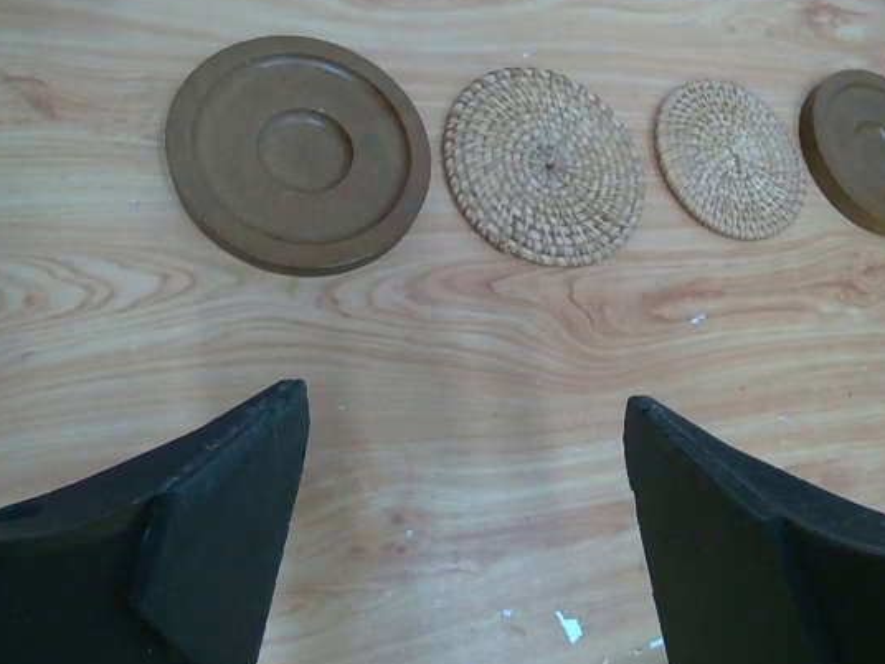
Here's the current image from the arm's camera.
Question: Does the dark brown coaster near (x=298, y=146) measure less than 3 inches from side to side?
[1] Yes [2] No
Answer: 2

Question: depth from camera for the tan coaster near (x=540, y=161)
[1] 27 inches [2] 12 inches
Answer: 2

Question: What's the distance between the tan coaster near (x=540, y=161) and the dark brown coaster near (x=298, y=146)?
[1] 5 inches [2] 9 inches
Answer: 1

